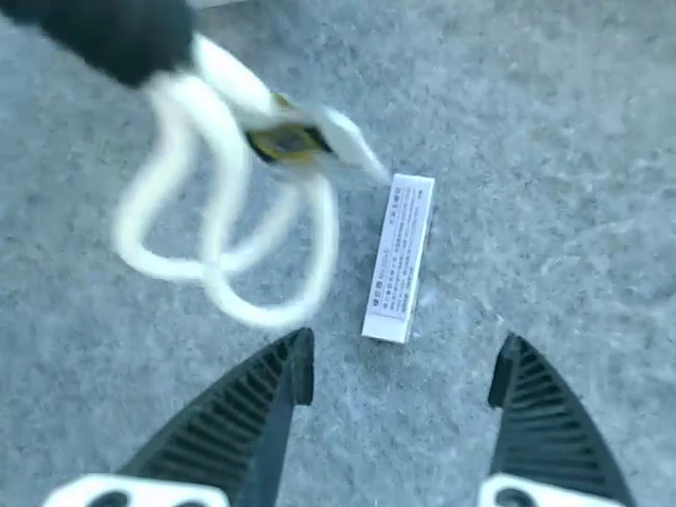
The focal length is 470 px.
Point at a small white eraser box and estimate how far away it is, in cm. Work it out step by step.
Pixel: (393, 295)
Edges: (384, 339), (417, 176)
Size in the image = sqrt((417 - 384)**2 + (339 - 176)**2) = 166 px
Physical size ~ 6.1 cm
Depth = focal length * physical size / size in the image = 470 * 6.1 / 166 = 17.3 cm
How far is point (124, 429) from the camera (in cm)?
19.5
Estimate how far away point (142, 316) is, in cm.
20.4
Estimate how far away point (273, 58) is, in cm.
21.7
